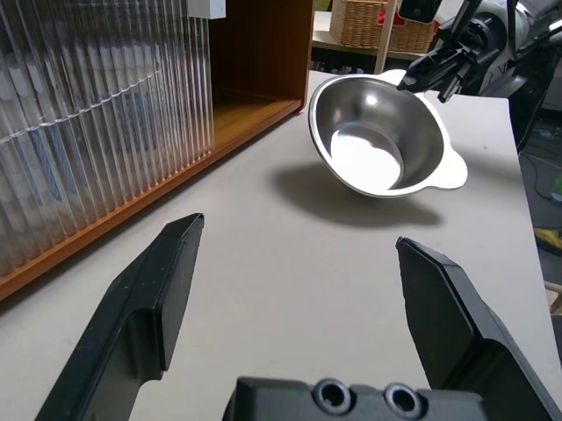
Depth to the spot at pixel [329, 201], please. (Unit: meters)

0.321 meters

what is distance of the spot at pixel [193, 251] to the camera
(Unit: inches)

4.0 inches

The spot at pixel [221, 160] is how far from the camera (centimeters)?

37.7 centimeters

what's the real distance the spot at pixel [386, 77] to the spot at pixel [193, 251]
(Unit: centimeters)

31.0 centimeters

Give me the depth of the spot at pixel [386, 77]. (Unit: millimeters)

342 millimeters

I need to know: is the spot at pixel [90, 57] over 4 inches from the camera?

yes

